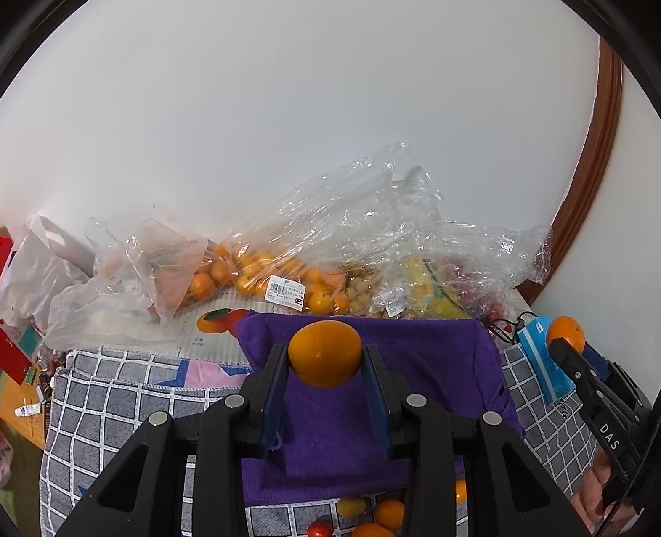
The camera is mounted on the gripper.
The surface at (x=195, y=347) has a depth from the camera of 279 millimeters.
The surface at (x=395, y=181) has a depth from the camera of 379 millimeters.
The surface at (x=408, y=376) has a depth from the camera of 304 millimeters.
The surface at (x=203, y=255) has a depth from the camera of 321 millimeters.
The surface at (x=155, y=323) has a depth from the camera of 289 millimeters.
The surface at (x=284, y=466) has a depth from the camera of 195 millimeters.
